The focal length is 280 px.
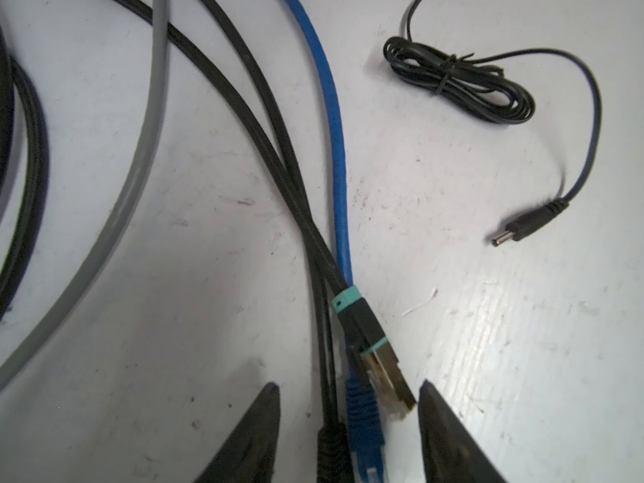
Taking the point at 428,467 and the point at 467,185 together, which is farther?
the point at 467,185

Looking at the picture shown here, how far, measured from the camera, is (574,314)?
110 millimetres

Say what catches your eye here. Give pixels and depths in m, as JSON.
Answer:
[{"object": "blue plastic plug", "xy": [366, 423], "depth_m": 0.107}, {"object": "black moulded plug", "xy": [331, 450], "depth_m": 0.106}]

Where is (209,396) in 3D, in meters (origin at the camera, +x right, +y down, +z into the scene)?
(-0.047, 0.061, 0.126)

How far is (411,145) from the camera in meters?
0.129

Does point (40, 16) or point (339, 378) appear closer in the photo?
point (339, 378)

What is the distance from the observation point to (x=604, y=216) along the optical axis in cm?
11.4

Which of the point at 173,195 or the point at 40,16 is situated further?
the point at 40,16

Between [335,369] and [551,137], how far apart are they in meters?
0.139

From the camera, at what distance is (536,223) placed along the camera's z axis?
11.2 cm

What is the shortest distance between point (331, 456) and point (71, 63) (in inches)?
8.66

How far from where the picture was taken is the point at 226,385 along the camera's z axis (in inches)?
4.95

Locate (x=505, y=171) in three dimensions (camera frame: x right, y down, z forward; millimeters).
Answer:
(84, -30, 122)

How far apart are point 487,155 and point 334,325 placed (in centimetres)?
10.0

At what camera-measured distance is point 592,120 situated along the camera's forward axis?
0.120 m

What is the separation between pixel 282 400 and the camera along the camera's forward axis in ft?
0.399

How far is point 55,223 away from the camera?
0.148 m

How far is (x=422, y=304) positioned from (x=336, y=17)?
0.141 meters
